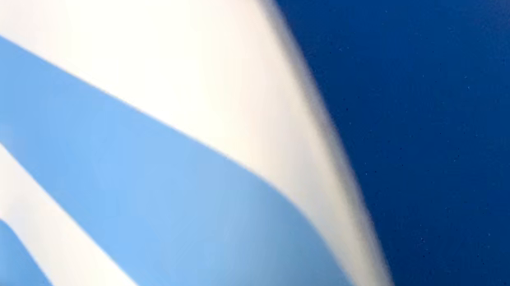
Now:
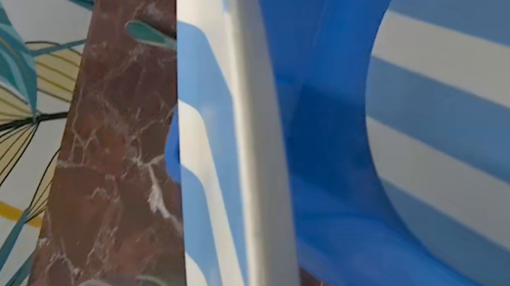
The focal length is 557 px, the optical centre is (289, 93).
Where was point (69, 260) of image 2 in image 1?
out of view
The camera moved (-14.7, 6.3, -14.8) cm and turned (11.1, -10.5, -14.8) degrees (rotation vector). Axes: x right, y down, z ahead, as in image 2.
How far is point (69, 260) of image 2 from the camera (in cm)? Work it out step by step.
In image 1: out of view, so can't triangulate
Depth: about 62.3 cm
